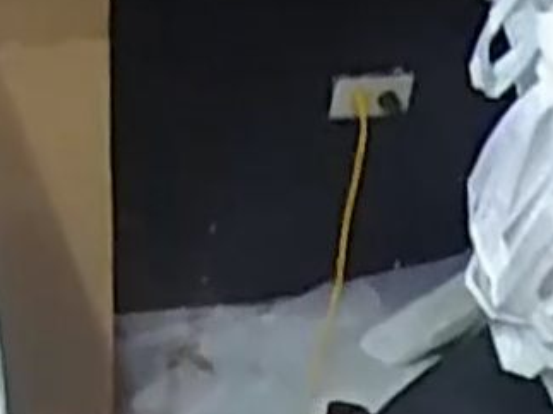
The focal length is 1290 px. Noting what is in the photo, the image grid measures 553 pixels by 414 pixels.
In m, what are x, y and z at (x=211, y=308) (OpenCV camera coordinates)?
(-0.103, 0.161, 2.033)

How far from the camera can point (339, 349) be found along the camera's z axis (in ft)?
6.232

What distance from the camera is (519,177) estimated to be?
3.687 ft

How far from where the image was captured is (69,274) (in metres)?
1.777

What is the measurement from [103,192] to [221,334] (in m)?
0.331

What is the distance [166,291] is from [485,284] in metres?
1.012

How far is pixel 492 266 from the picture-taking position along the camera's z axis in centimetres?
114.0

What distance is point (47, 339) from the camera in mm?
1783

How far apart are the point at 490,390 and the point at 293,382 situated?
2.538ft

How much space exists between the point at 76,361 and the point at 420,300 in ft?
1.686

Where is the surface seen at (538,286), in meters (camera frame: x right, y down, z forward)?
(0.215, 0.066, 1.087)

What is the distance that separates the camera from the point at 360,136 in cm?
194.4

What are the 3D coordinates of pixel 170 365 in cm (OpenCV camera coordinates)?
(-16.0, 23.9, 193.2)

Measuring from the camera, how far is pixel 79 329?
1.809m

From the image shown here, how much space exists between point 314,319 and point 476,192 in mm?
756

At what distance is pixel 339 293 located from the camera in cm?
190.6

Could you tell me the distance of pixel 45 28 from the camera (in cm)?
153.5
